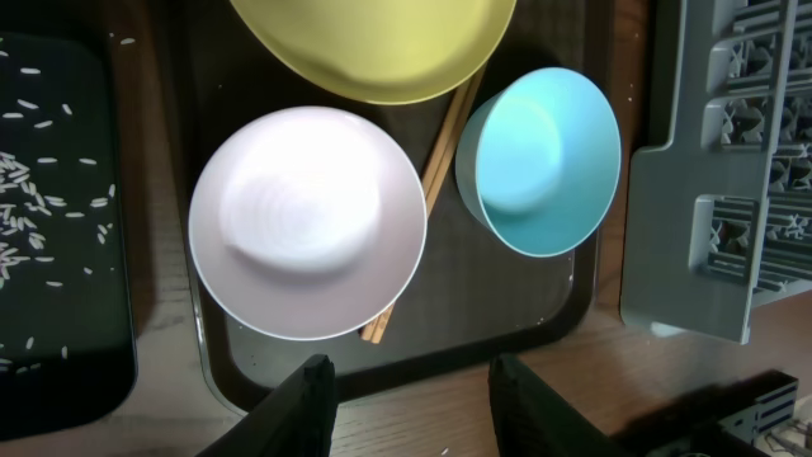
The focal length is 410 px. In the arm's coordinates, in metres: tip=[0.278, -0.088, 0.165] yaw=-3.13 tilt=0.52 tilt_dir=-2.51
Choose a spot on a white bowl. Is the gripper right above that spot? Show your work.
White bowl: at (308, 210)
Spot straight below the gripper: (289, 243)
Offset right in the image ≈ 0.012 m
Offset up in the image ≈ 0.020 m
Image right, in the arm's axes = (cos(yaw), sin(yaw)) = (cos(-3.13), sin(-3.13)) = (-1.000, -0.012)
Image up, in the arm's axes = (-sin(yaw), cos(yaw)) = (0.012, -1.000)
Move = offset right * image right + offset up * image up = 0.012 * (-1.000, -0.012) + 0.020 * (0.012, -1.000) = (-0.012, -0.020) m
Goal = tip + move = (0.278, -0.088) + (-0.012, -0.020) = (0.266, -0.108) m
Distance to move = sqrt((-0.012)^2 + (-0.020)^2) = 0.023 m
Lined up (within 0.02 m)? 0.023 >= 0.02, so no
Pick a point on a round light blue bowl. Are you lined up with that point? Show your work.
Round light blue bowl: at (539, 141)
Spot straight below the gripper: (289, 243)
Offset right in the image ≈ 0.185 m
Offset up in the image ≈ 0.066 m
Image right, in the arm's axes = (cos(yaw), sin(yaw)) = (cos(-3.13), sin(-3.13)) = (-1.000, -0.012)
Image up, in the arm's axes = (-sin(yaw), cos(yaw)) = (0.012, -1.000)
Move = offset right * image right + offset up * image up = 0.185 * (-1.000, -0.012) + 0.066 * (0.012, -1.000) = (-0.184, -0.068) m
Goal = tip + move = (0.278, -0.088) + (-0.184, -0.068) = (0.094, -0.156) m
Distance to move = sqrt((-0.184)^2 + (-0.068)^2) = 0.196 m
Lined up (within 0.02 m)? 0.196 >= 0.02, so no
